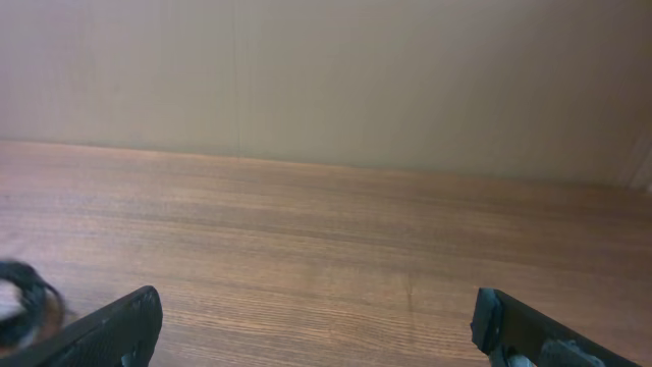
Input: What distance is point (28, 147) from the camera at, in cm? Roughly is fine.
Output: About 64 centimeters.
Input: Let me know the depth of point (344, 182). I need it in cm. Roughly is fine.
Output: About 56 centimeters.
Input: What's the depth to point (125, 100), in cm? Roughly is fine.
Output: About 62 centimeters.
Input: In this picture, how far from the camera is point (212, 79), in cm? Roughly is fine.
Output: About 59 centimeters.
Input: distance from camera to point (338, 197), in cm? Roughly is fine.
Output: About 51 centimeters.
